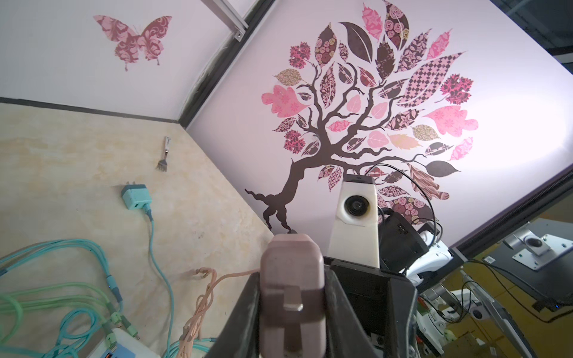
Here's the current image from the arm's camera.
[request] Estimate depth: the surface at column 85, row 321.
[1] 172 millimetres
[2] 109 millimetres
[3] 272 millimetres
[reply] 3
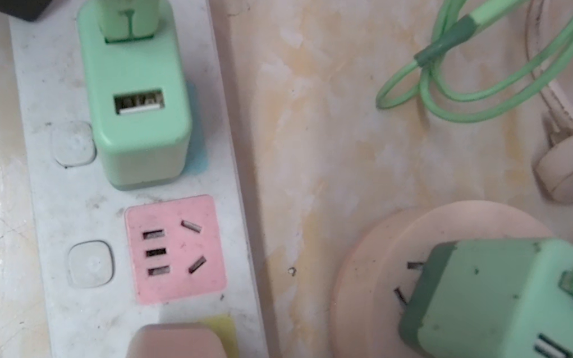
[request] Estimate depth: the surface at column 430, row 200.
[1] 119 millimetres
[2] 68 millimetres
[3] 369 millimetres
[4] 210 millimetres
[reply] 4
